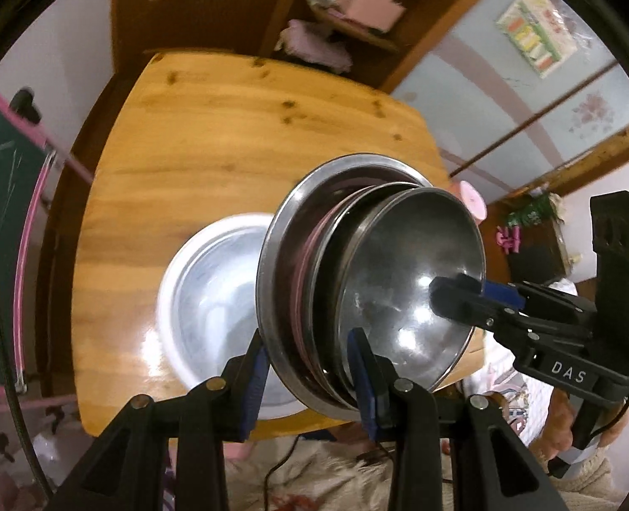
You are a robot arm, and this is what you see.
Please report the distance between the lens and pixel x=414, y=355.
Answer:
14.1 centimetres.
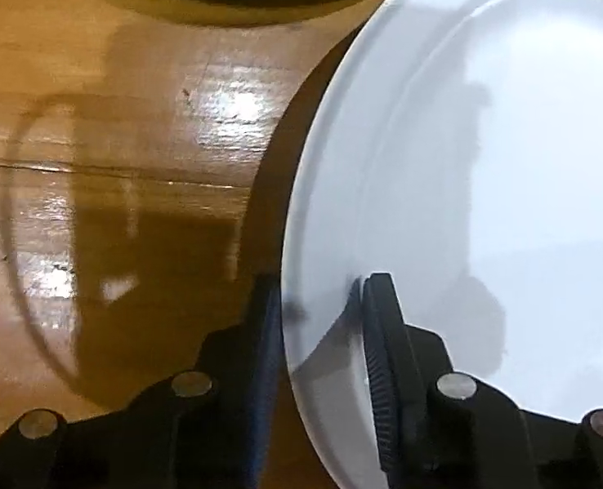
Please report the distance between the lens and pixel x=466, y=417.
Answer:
7.5 centimetres.
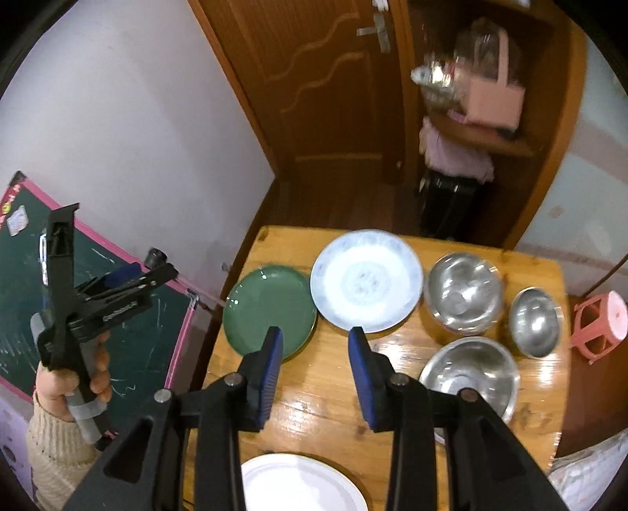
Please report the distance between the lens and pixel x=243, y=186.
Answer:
122.6 centimetres.
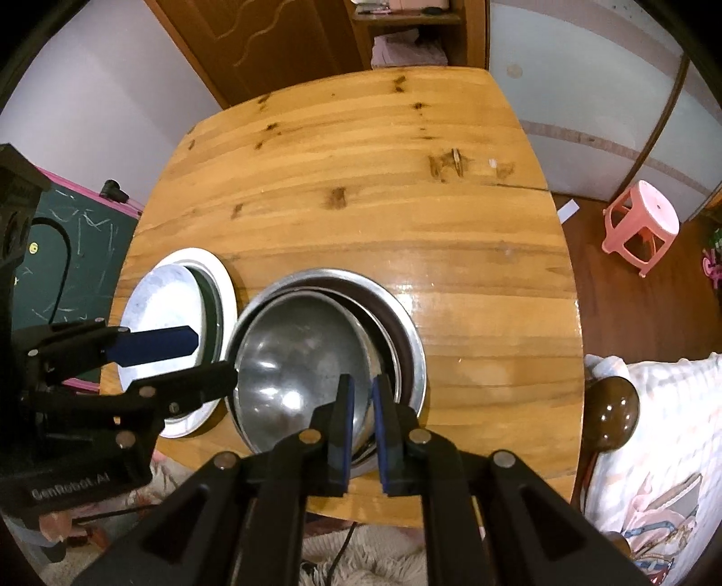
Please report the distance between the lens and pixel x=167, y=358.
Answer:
12.8 centimetres.
